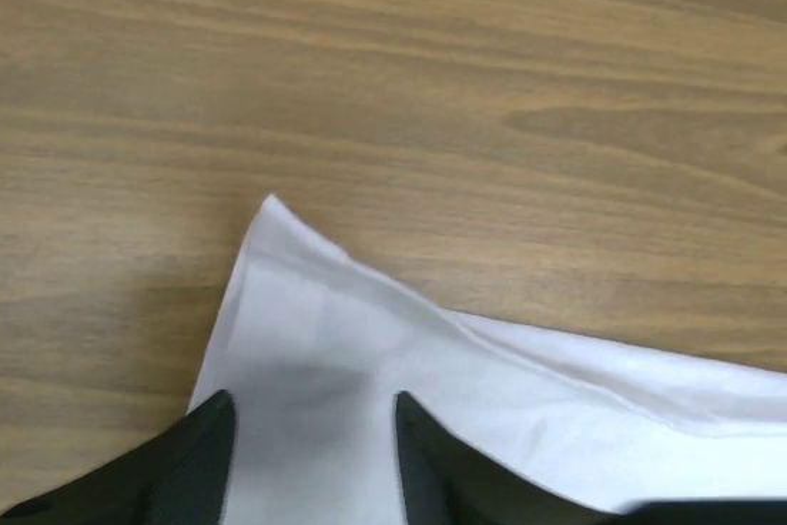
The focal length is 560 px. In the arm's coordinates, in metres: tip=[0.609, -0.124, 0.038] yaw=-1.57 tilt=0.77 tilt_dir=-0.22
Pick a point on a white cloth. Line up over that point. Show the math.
White cloth: at (613, 425)
Where the gripper would land: (306, 395)
Offset right in the picture: about 0.103 m
Offset up in the picture: about -0.016 m
Picture right, in the arm's axes = (cos(yaw), sin(yaw)) = (cos(-1.57), sin(-1.57)) = (0.001, -1.000)
Picture up, in the arm's axes = (-sin(yaw), cos(yaw)) = (1.000, 0.001)
Move = offset right * picture right + offset up * picture up = 0.103 * (0.001, -1.000) + (-0.016) * (1.000, 0.001) = (-0.016, -0.103) m
Target = tip + move = (0.609, -0.124) + (-0.016, -0.103) = (0.593, -0.227) m
Length of the move = sqrt((-0.016)^2 + (-0.103)^2) = 0.104 m
Lined up before moving (within 0.02 m)? 0.104 >= 0.02, so no
